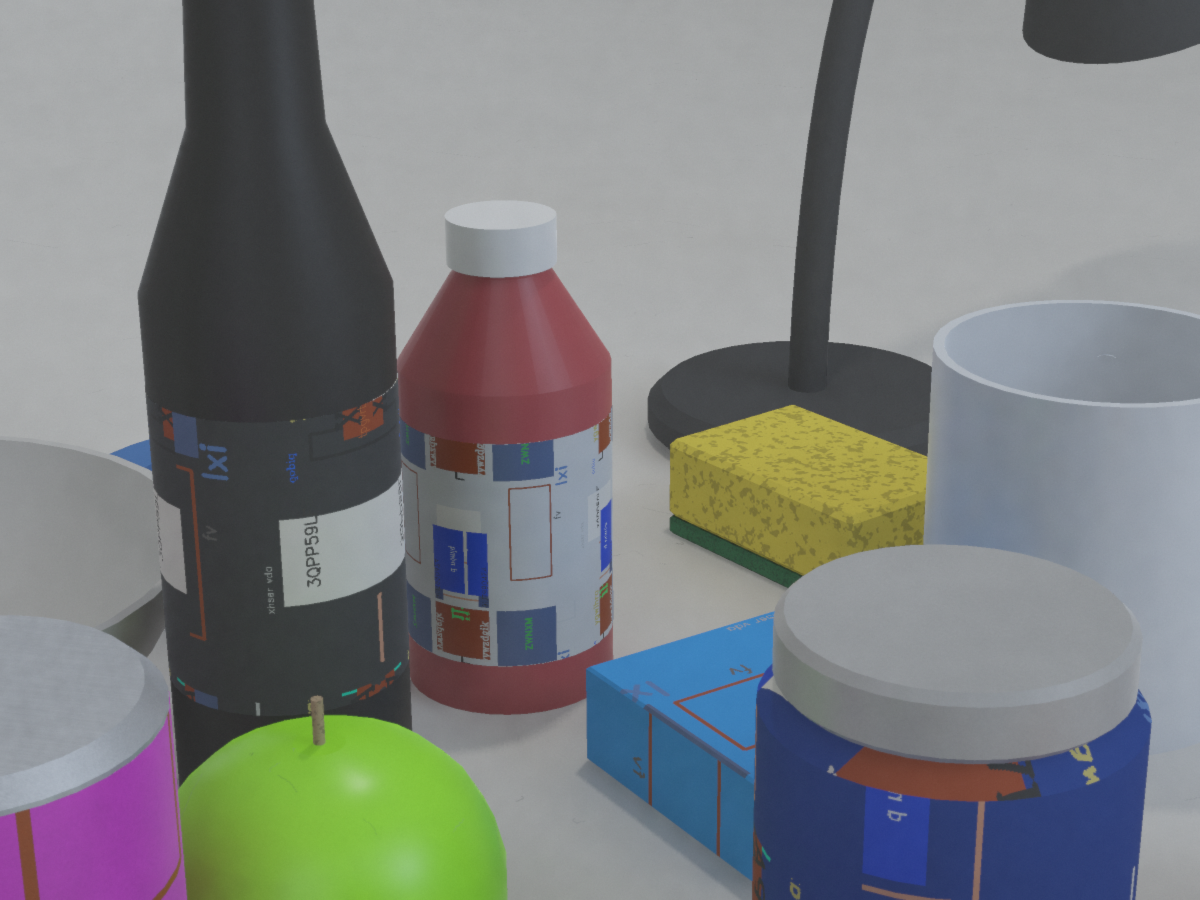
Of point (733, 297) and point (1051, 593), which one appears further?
point (733, 297)

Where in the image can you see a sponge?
(794, 492)

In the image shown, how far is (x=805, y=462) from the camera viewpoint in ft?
2.321

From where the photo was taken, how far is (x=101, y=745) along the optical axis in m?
0.380

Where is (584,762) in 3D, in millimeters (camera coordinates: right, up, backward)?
(-4, -83, -595)

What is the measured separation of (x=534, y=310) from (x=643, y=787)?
5.05 inches

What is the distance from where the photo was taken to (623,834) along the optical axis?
0.561 m

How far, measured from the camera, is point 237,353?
19.81 inches

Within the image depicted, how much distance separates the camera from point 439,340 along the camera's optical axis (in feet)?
1.955

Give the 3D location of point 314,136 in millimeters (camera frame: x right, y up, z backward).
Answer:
(-65, 71, -508)

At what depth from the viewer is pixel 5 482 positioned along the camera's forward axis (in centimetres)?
66.7

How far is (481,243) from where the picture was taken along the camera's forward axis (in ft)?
1.928

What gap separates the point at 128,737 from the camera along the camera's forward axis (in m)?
0.385

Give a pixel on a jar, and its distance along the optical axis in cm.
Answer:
(949, 732), 41.7 cm

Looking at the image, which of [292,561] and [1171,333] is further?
[1171,333]

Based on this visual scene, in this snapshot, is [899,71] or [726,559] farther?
[899,71]

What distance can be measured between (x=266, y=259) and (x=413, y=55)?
1.017m

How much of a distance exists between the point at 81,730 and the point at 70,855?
0.021 metres

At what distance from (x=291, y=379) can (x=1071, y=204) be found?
0.698 m
